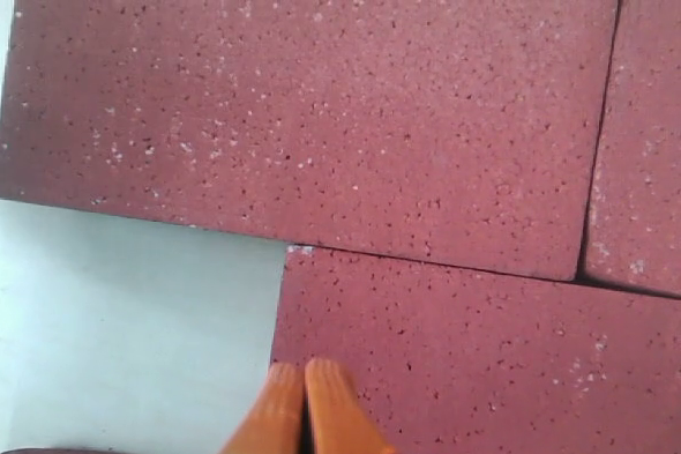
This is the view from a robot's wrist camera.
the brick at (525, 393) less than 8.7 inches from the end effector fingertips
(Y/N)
Y
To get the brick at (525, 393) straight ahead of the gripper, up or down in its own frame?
down
